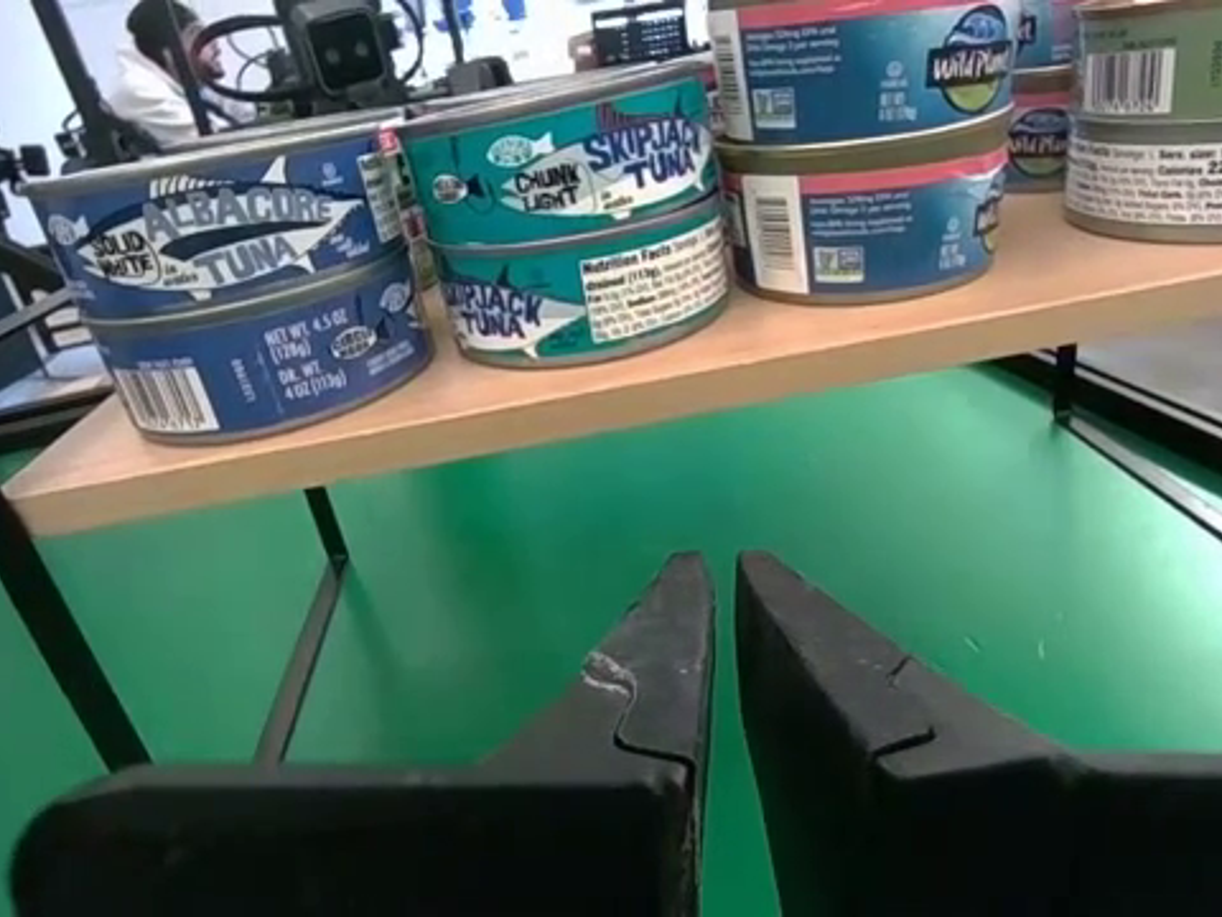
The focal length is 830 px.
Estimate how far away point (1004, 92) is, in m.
0.22
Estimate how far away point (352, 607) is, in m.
0.39
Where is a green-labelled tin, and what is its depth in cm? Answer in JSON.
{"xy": [1185, 59], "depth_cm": 22.3}
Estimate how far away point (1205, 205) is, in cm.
23.6
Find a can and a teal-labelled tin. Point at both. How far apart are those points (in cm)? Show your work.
Can: at (591, 296), depth: about 21.6 cm
Teal-labelled tin: at (546, 164), depth: about 19.8 cm
Difference in the image plane: about 3.0 cm
Depth difference = 21.6 - 19.8 = 1.8 cm
Straight-line distance = sqrt(difference in the image plane^2 + depth difference^2) = sqrt(3.0^2 + 1.8^2) = 3.5 cm
